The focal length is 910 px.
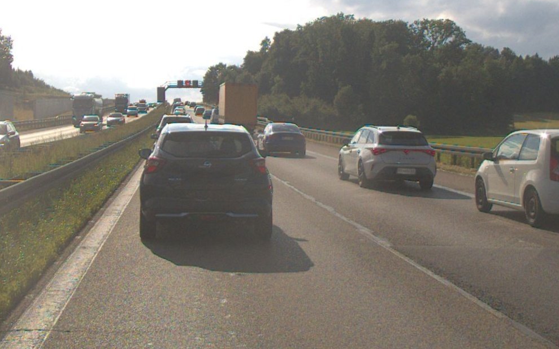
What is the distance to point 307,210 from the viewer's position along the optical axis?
15.9 meters

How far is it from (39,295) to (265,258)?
3043 millimetres

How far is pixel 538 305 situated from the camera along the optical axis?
7885 millimetres

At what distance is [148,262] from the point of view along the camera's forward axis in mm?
9973

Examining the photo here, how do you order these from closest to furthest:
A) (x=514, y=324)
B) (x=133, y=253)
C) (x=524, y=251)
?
(x=514, y=324), (x=133, y=253), (x=524, y=251)

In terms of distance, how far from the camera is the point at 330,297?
26.9 ft

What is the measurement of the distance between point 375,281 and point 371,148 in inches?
510

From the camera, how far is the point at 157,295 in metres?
8.23

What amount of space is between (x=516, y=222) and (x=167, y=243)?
20.5 feet

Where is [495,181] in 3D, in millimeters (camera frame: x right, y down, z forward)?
(3778, 111, 16243)

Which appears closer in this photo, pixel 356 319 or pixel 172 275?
pixel 356 319

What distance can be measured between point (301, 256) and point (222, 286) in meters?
2.34

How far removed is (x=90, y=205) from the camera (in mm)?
14812

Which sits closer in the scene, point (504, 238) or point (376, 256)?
point (376, 256)

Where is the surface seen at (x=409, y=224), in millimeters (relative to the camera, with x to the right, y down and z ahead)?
(1994, 725, 14253)

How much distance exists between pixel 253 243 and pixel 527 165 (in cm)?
545

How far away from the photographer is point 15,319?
694cm

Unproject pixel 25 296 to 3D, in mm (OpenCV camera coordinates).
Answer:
(-2252, 1030, 8066)

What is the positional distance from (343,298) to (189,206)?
11.9 feet

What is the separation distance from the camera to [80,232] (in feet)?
41.1

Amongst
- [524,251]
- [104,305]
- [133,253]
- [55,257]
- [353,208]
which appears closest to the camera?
[104,305]

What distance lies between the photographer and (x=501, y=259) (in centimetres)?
1067

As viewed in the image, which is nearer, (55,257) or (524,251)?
(55,257)
